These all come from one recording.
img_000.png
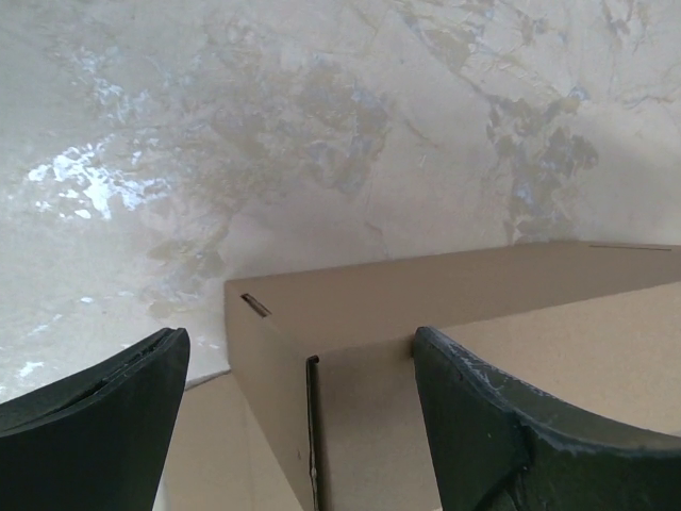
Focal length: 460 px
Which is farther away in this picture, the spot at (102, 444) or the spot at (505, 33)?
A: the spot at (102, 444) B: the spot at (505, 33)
B: the spot at (505, 33)
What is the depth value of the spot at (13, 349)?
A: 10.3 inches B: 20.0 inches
A: 10.3 inches
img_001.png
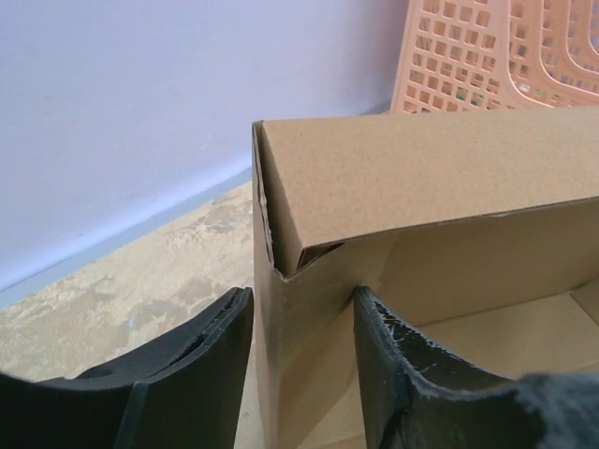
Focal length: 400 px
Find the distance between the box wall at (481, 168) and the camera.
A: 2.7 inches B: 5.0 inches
B: 5.0 inches
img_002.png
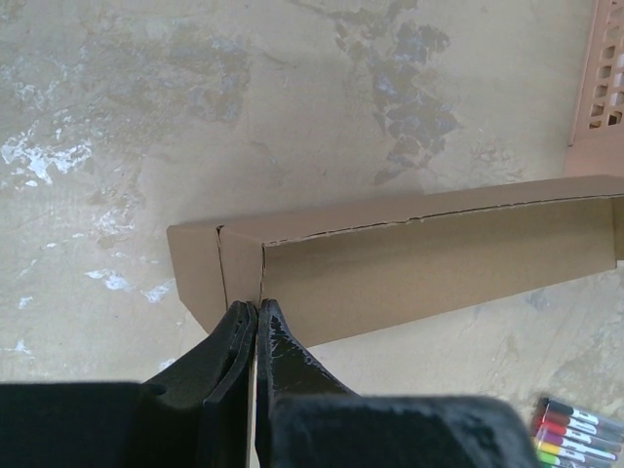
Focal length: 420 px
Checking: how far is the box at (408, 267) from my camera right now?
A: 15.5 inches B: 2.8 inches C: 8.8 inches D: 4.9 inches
C: 8.8 inches
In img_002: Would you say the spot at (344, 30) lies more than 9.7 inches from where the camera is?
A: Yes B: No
A: Yes
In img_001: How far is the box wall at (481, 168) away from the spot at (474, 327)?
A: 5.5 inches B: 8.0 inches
B: 8.0 inches
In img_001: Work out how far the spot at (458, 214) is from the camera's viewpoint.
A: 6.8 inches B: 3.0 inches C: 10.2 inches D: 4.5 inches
D: 4.5 inches
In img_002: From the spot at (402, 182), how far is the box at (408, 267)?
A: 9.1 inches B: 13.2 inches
A: 9.1 inches
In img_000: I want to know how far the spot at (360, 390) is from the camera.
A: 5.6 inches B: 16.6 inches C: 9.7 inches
A: 5.6 inches
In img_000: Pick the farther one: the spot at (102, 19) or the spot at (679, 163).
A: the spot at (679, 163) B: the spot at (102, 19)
A: the spot at (679, 163)
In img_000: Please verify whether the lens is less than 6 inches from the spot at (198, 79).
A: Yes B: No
B: No
